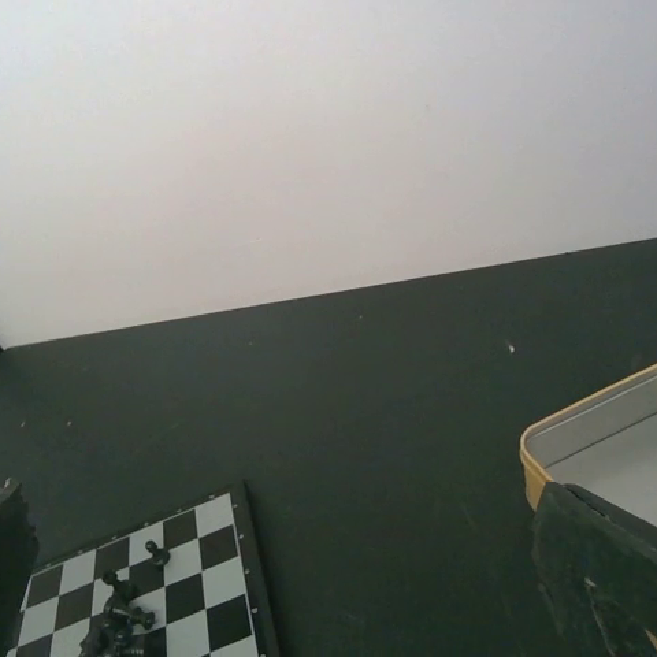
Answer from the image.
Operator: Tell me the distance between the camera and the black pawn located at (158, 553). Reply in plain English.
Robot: It's about 17.1 inches away.
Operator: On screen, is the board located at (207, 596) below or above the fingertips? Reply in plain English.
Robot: In the picture, the board located at (207, 596) is below the fingertips.
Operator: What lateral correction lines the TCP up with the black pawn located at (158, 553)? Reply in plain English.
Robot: 3.8 inches left.
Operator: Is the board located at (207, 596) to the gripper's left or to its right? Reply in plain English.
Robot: Confirmed: left.
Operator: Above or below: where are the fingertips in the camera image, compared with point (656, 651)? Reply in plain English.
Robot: In the camera image, the fingertips are above point (656, 651).
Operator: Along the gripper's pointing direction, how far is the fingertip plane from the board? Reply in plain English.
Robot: Roughly 7.7 inches ahead of the tips.
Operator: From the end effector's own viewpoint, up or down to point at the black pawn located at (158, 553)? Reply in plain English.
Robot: Down in the wrist-cam view.
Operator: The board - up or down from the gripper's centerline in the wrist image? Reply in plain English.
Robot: Move the hand down.
